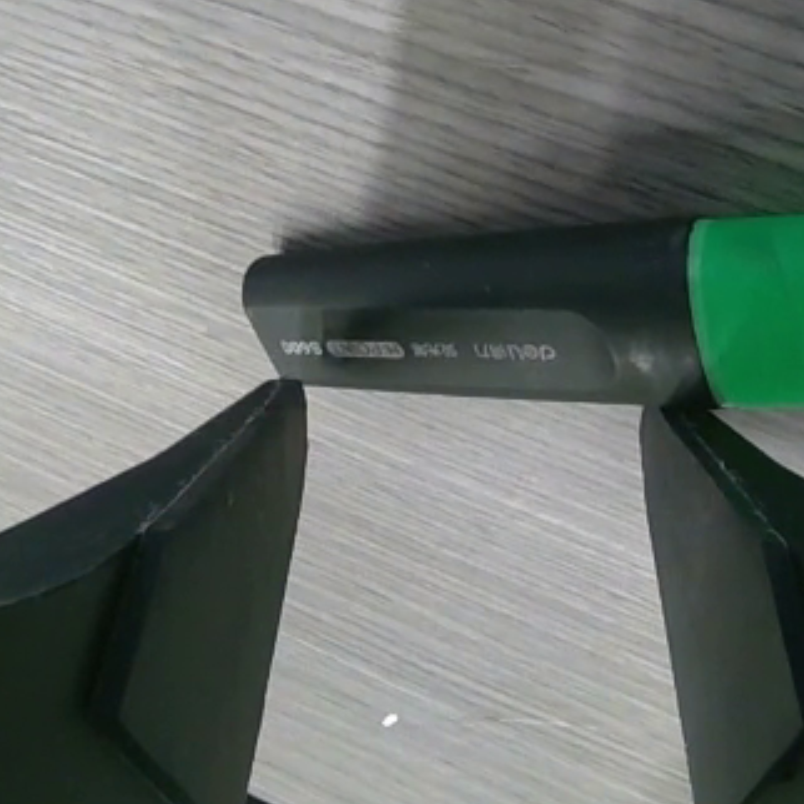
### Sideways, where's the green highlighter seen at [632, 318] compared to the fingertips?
Right: 2.1 centimeters

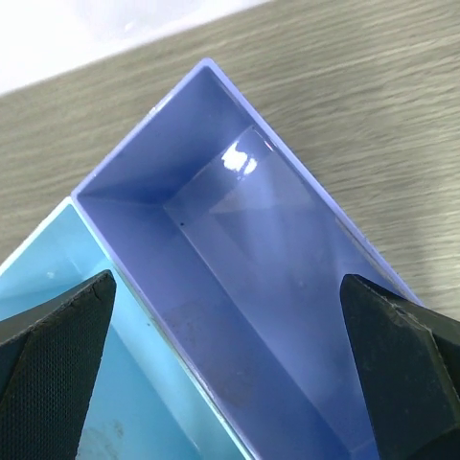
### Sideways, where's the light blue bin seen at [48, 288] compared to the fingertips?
Left: 9.9 centimeters

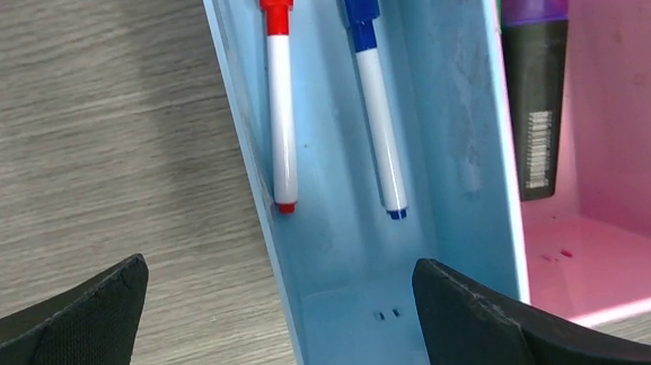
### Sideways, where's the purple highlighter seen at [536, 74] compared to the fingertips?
Right: 10.2 centimeters

